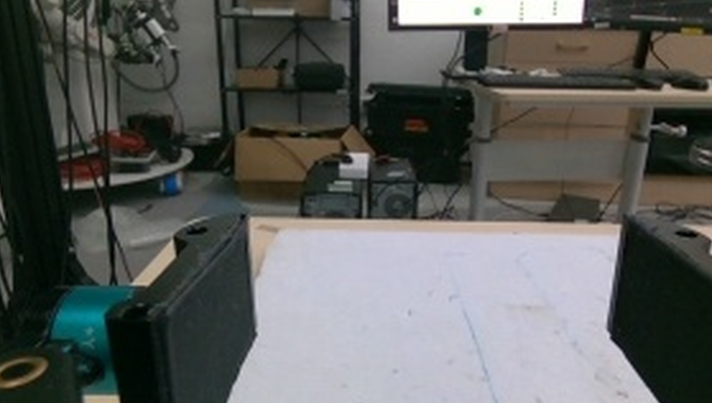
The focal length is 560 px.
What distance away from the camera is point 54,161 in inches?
44.61

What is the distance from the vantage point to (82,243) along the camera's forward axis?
6.898ft

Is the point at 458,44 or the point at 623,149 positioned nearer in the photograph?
the point at 623,149

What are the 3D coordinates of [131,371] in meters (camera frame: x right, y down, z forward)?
(-0.030, 0.023, 0.074)

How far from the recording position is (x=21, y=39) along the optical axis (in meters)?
1.04

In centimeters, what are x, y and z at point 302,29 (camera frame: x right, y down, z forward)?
(-29.8, -97.2, 319.1)

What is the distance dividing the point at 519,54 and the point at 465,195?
70.7 cm

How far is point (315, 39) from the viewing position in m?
3.19

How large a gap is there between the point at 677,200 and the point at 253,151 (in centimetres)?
201.6

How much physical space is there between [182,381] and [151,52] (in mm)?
2864

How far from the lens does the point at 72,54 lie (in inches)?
96.27

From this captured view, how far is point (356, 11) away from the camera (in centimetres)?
289.9

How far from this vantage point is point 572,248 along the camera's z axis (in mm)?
420

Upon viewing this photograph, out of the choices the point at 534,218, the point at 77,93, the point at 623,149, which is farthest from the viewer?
the point at 77,93

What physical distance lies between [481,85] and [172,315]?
156.0 centimetres

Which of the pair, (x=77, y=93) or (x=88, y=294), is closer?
(x=88, y=294)

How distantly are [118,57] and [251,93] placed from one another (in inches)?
31.54

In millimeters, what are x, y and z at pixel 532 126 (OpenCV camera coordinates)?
(766, -325, 2384)

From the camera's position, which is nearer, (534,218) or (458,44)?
(534,218)

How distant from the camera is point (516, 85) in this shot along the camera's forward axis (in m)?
1.51

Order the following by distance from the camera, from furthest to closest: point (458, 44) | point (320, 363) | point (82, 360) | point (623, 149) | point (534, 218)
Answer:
point (458, 44)
point (534, 218)
point (623, 149)
point (320, 363)
point (82, 360)

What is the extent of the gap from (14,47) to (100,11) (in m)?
1.74

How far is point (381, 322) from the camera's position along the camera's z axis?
0.32m
